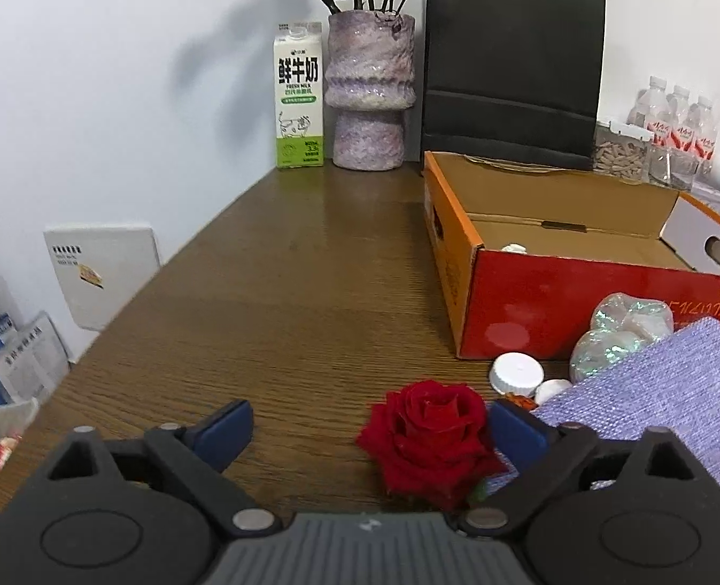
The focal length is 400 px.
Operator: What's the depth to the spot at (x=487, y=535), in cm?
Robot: The camera is 5.4 centimetres from the spot at (x=487, y=535).
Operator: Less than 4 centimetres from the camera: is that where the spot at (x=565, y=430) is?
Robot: No.
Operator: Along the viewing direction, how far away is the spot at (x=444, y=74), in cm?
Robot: Looks like 48.1 centimetres.
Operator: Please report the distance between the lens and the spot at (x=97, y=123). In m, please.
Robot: It's roughly 0.686 metres from the lens.
